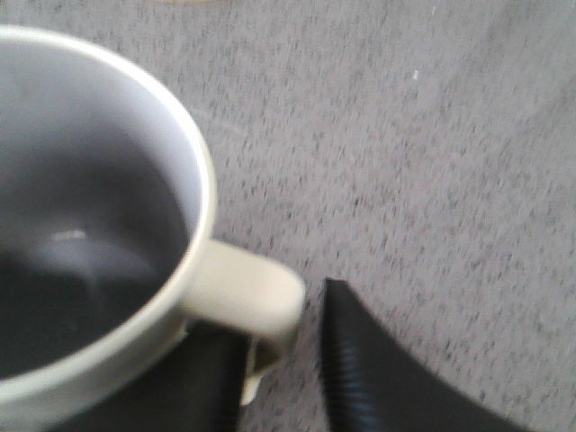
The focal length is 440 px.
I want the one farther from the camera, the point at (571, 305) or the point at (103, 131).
The point at (571, 305)
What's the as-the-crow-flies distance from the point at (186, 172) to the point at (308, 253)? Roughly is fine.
0.11 m
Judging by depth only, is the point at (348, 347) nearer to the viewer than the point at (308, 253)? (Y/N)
Y
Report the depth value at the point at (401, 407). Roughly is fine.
0.06 m
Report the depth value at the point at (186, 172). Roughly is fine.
0.11 m
